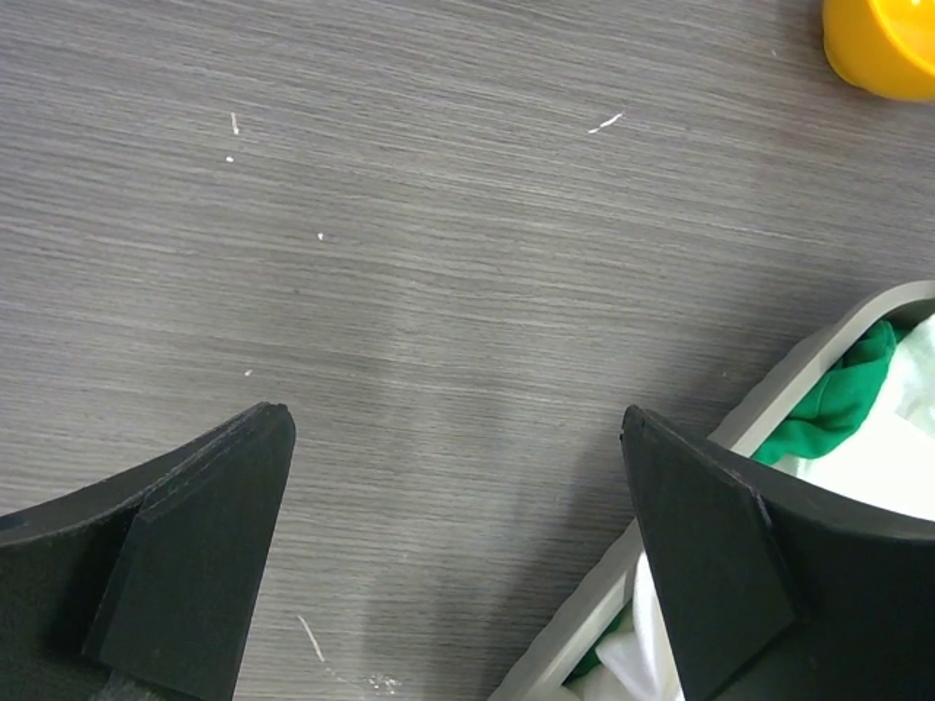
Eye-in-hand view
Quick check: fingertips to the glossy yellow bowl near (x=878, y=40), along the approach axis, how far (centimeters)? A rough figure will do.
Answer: I'd say 20 cm.
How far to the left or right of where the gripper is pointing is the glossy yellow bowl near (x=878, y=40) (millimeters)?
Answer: That's 200 mm to the right.
